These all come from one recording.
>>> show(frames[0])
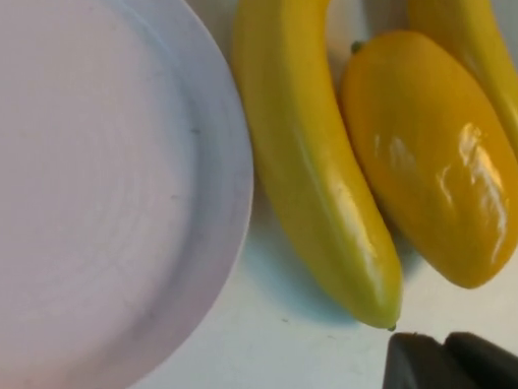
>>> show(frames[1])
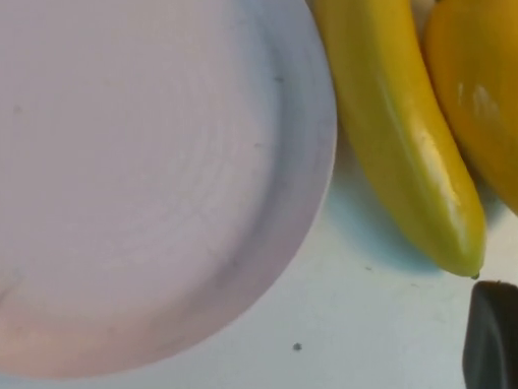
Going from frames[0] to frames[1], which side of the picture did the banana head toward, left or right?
Right.

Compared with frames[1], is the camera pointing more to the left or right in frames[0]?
Right.

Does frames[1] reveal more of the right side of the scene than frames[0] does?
No.

